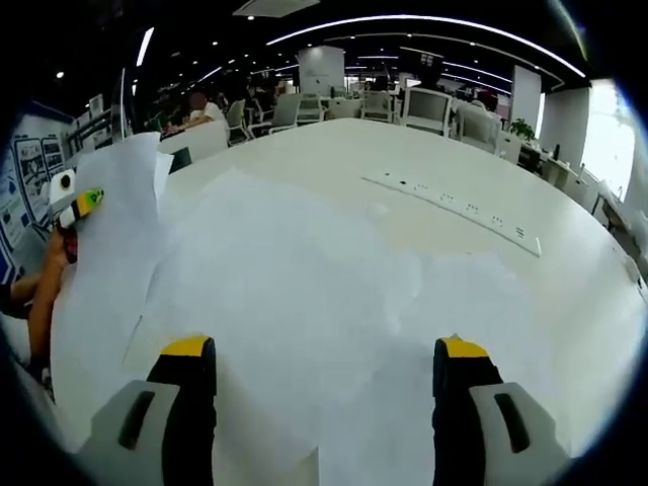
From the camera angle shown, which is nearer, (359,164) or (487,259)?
(487,259)

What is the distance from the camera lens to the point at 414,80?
190.2 cm

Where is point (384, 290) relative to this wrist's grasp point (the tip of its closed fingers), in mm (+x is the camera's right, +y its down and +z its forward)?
(35, -21, 31)

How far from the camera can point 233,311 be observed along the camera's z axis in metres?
0.148

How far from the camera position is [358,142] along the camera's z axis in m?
0.493

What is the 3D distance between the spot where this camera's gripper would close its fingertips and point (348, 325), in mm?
11

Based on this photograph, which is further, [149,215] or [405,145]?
[405,145]

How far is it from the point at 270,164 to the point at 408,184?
257mm

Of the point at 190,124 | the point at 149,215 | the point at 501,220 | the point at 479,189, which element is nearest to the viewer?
the point at 149,215

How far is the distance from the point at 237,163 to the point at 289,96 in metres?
2.041

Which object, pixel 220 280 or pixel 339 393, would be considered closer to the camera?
pixel 339 393

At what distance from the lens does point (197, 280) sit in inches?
6.71

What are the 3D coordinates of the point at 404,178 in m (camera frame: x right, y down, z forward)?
(0.129, -0.108, 0.315)

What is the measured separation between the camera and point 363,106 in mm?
2959

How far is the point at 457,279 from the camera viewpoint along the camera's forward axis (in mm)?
159

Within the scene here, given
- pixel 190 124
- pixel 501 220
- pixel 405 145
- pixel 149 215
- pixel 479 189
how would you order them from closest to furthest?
pixel 149 215 < pixel 501 220 < pixel 479 189 < pixel 405 145 < pixel 190 124

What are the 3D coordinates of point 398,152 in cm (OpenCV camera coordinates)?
(16.8, -21.1, 42.9)

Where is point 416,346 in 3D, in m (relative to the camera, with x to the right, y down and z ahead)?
(0.061, 0.067, 0.121)

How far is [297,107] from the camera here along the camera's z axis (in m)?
1.814

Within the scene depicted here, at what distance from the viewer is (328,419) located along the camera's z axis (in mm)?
90

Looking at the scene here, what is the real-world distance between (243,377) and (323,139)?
55.9 cm

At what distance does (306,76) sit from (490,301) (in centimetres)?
588.6

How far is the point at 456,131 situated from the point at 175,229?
7.774 feet

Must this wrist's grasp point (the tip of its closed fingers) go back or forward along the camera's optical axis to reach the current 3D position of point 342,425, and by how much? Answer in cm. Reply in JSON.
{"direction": "back", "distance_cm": 4.1}

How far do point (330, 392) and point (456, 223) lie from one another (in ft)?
0.740

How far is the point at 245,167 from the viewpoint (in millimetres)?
388

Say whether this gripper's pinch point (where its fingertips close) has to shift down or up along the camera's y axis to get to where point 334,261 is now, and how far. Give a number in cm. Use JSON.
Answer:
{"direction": "up", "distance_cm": 4.2}
